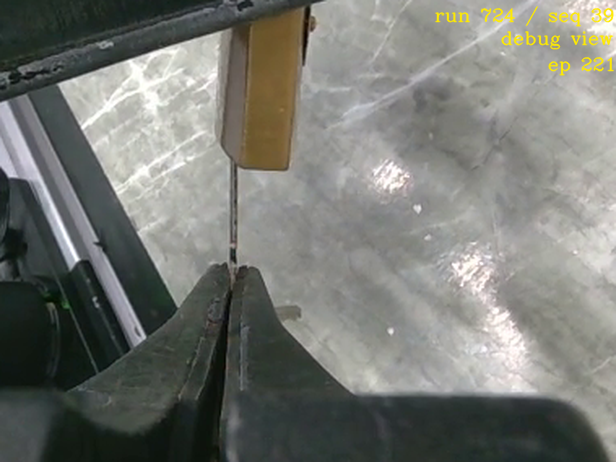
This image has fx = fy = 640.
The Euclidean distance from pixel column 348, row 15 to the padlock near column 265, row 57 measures 6.2 inches.
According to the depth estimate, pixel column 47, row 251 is 13.8 inches from the camera.
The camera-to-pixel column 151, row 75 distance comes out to 12.7 inches.
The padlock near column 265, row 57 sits 4.2 inches from the camera.
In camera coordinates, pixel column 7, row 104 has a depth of 16.0 inches.
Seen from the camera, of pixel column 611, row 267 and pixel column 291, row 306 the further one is pixel column 291, row 306.
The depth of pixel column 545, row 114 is 8.1 inches.
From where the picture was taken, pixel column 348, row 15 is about 10.0 inches away.
